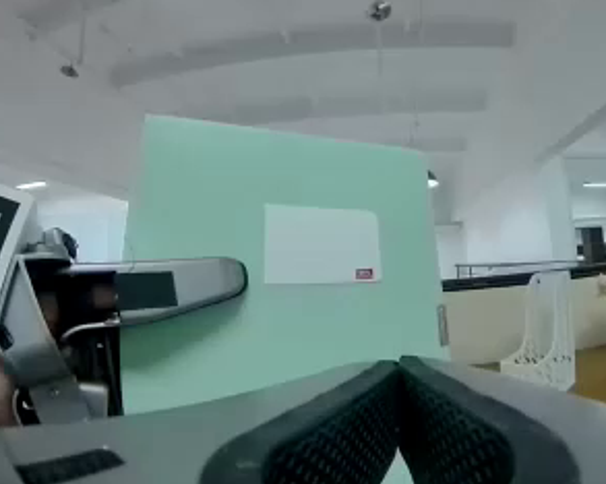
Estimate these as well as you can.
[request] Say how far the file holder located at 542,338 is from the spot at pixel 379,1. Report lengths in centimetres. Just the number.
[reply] 223
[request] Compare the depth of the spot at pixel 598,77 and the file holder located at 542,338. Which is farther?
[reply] spot at pixel 598,77
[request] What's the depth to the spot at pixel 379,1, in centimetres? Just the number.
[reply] 174
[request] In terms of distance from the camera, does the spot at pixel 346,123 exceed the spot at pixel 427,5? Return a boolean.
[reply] True
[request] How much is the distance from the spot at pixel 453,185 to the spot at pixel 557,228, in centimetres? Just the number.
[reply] 337
